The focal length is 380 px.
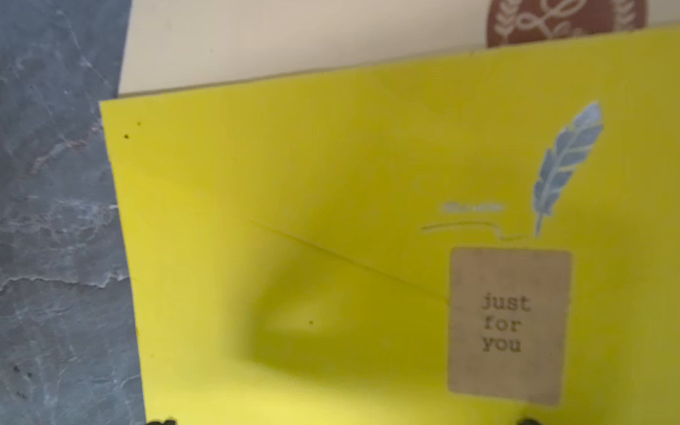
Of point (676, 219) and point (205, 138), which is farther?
point (205, 138)

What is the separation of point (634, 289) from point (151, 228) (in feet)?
0.422

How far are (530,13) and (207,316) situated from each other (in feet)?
0.370

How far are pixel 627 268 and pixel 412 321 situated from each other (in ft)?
0.162

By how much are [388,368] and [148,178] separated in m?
0.088

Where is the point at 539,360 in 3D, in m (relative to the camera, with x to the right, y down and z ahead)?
(0.048, 0.033, 0.090)

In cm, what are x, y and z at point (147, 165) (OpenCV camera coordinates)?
(-5.8, -1.3, 11.6)

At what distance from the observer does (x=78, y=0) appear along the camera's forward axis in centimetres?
11.6

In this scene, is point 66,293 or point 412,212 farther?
point 66,293

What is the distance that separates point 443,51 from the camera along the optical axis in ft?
0.292

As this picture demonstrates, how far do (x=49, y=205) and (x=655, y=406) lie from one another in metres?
0.181

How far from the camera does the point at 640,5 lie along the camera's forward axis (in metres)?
0.078

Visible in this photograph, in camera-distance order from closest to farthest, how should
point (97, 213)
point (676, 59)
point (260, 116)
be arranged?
1. point (676, 59)
2. point (260, 116)
3. point (97, 213)

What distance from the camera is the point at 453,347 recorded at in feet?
0.315

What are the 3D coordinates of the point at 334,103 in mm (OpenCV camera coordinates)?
(-1, -25, 97)

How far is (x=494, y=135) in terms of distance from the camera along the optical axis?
87mm

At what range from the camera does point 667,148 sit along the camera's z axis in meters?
0.078

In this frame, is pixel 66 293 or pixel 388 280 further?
pixel 66 293

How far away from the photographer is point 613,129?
0.263 feet

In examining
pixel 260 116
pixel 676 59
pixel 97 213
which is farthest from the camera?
pixel 97 213

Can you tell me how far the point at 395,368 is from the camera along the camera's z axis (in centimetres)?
10.1

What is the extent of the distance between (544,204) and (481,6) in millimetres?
44

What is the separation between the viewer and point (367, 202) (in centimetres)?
9.7
